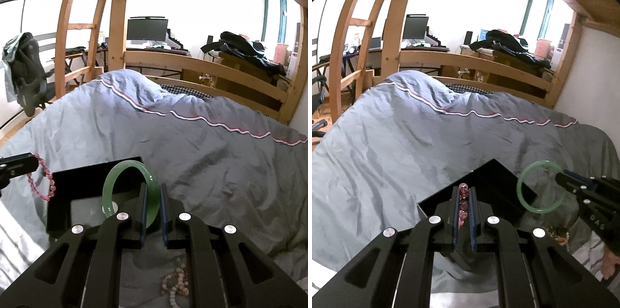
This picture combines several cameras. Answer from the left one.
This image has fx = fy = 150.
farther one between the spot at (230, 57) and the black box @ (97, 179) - The spot at (230, 57)
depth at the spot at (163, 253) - 197mm
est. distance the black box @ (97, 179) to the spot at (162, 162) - 147mm
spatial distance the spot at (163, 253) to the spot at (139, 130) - 310mm
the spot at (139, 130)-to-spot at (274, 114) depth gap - 246mm
